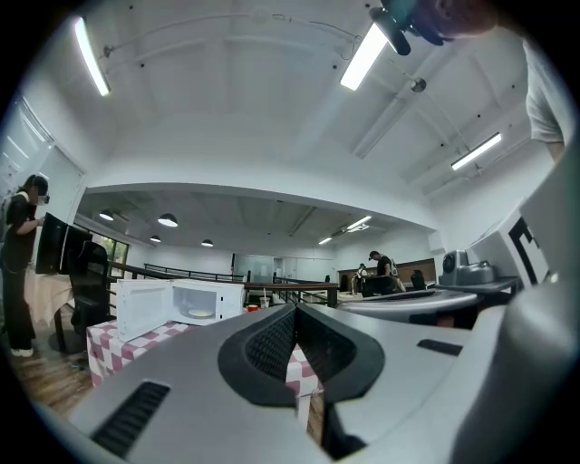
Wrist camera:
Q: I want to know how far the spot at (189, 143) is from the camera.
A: 166.8 cm
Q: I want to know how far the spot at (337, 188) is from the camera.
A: 203.0 cm
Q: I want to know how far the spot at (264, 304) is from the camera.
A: 115.8 cm
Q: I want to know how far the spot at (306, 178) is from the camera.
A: 194.2 cm
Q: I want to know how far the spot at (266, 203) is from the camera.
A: 407.1 cm
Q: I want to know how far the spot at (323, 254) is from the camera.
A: 600.4 cm
